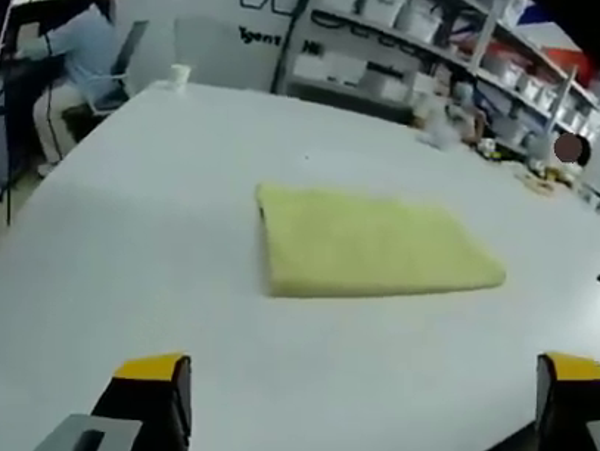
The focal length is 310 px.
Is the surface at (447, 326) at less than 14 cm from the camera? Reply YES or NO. NO
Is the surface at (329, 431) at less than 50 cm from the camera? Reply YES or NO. YES
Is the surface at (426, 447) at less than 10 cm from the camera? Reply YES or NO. NO
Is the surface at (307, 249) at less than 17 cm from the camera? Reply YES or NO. NO
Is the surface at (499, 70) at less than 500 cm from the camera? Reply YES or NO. YES
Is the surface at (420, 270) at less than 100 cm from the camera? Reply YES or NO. YES
